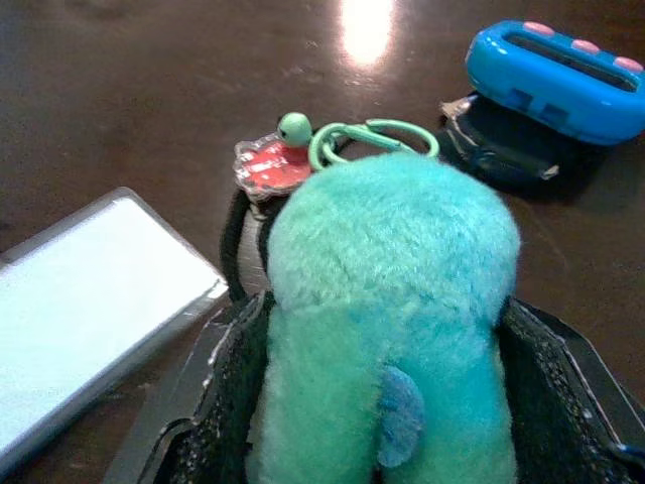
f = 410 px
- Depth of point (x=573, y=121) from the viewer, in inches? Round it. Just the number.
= 7
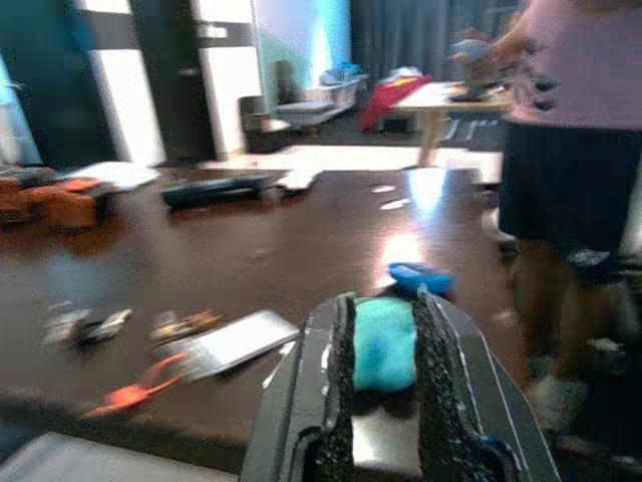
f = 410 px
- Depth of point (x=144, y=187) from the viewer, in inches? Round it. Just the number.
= 39
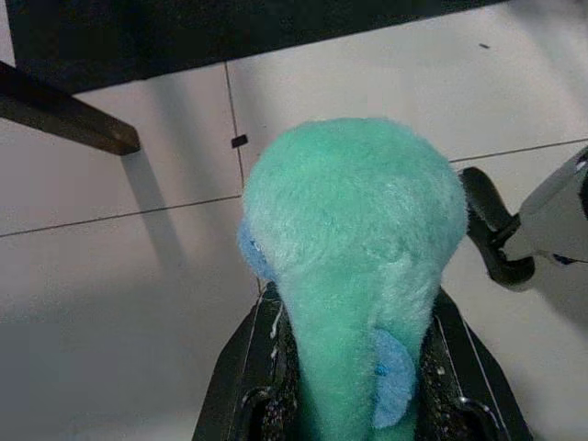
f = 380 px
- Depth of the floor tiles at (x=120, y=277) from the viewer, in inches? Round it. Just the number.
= 25
